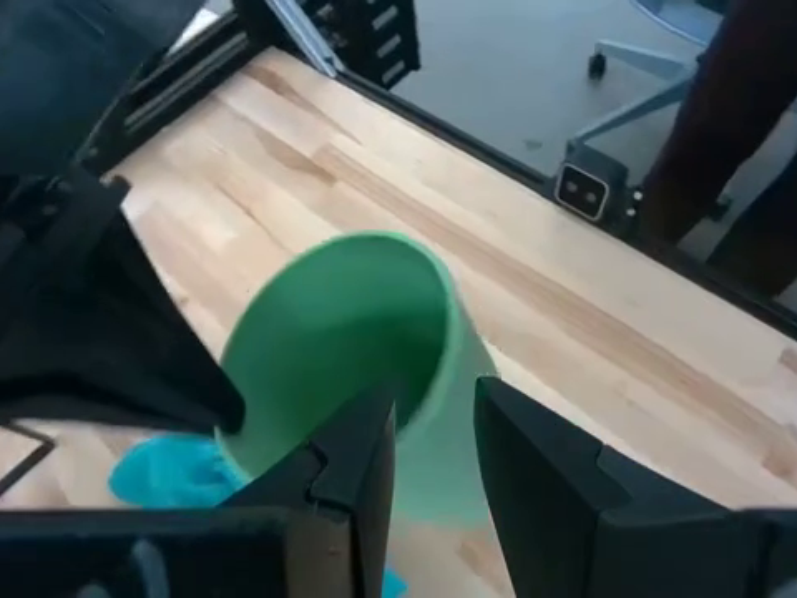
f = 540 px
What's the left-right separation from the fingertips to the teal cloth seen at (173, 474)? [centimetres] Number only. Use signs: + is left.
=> 15.9
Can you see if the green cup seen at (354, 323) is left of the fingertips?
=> Yes.
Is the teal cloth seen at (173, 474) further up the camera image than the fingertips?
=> No.
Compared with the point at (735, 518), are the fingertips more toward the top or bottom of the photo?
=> Top.
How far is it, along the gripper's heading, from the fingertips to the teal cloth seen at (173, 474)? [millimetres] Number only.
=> 212
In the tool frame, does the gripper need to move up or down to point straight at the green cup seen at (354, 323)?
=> down
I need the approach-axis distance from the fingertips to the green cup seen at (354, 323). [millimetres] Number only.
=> 95
